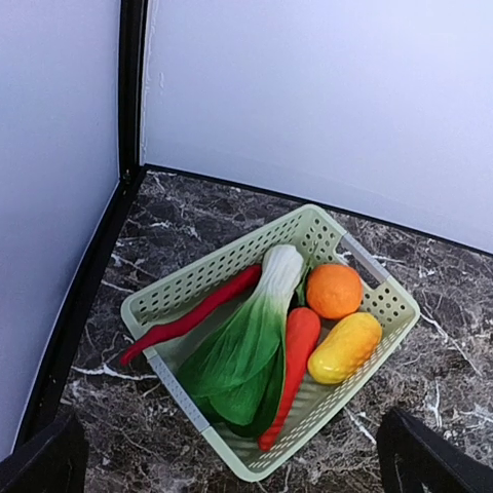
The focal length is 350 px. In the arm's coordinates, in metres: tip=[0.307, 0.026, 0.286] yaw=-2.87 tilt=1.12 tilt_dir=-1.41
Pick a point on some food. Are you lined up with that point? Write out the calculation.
Food: pixel (351, 341)
Going straight down, the gripper lands at: (176, 474)
Error right in the image: about 0.184 m
Error up in the image: about 0.137 m
Image right, in the arm's axes = (cos(yaw), sin(yaw)) = (cos(-2.87), sin(-2.87)) = (-0.963, -0.268)
Image up, in the arm's axes = (-sin(yaw), cos(yaw)) = (0.268, -0.963)
Move = error right * image right + error up * image up = 0.184 * (-0.963, -0.268) + 0.137 * (0.268, -0.963) = (-0.140, -0.181) m
Target = tip + move = (0.307, 0.026) + (-0.140, -0.181) = (0.167, -0.155) m
Length of the move = sqrt((-0.140)^2 + (-0.181)^2) = 0.229 m
Lined up (within 0.02 m)? 0.229 >= 0.02, so no
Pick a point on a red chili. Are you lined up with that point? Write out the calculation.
Red chili: pixel (247, 279)
Going straight down, the gripper lands at: (176, 474)
Error right in the image: about 0.071 m
Error up in the image: about 0.224 m
Image right, in the arm's axes = (cos(yaw), sin(yaw)) = (cos(-2.87), sin(-2.87)) = (-0.963, -0.268)
Image up, in the arm's axes = (-sin(yaw), cos(yaw)) = (0.268, -0.963)
Move = error right * image right + error up * image up = 0.071 * (-0.963, -0.268) + 0.224 * (0.268, -0.963) = (-0.008, -0.235) m
Target = tip + move = (0.307, 0.026) + (-0.008, -0.235) = (0.299, -0.209) m
Length of the move = sqrt((-0.008)^2 + (-0.235)^2) = 0.235 m
Lined up (within 0.02 m)? 0.235 >= 0.02, so no
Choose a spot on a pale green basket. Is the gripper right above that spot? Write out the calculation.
Pale green basket: pixel (308, 228)
Going straight down, the gripper lands at: (176, 474)
Error right in the image: about 0.158 m
Error up in the image: about 0.308 m
Image right, in the arm's axes = (cos(yaw), sin(yaw)) = (cos(-2.87), sin(-2.87)) = (-0.963, -0.268)
Image up, in the arm's axes = (-sin(yaw), cos(yaw)) = (0.268, -0.963)
Move = error right * image right + error up * image up = 0.158 * (-0.963, -0.268) + 0.308 * (0.268, -0.963) = (-0.070, -0.339) m
Target = tip + move = (0.307, 0.026) + (-0.070, -0.339) = (0.237, -0.313) m
Length of the move = sqrt((-0.070)^2 + (-0.339)^2) = 0.346 m
Lined up (within 0.02 m)? 0.346 >= 0.02, so no
